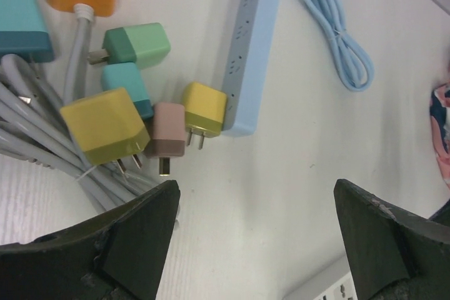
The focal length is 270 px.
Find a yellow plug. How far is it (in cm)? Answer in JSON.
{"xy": [102, 118], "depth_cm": 17.9}
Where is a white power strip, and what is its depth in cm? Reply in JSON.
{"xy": [330, 287], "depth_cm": 32.9}
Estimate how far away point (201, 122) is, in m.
0.25
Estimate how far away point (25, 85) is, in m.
0.18
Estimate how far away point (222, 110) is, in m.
0.27
